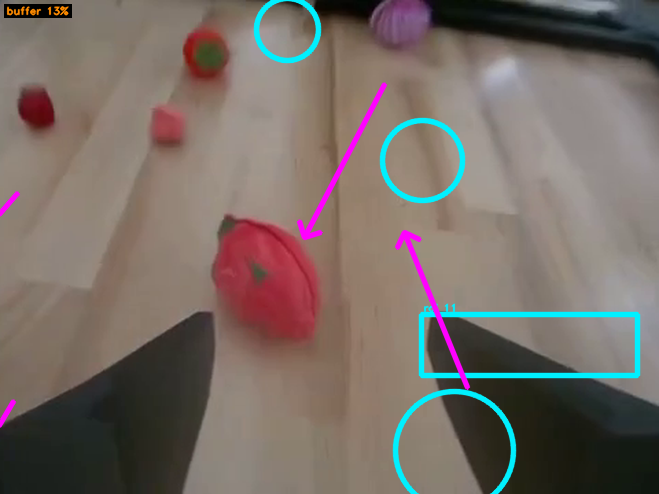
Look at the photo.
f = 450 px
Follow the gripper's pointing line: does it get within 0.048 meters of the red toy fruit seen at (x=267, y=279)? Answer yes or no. yes
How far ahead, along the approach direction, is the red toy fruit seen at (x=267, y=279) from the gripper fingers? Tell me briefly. I'd say 0.095 meters.
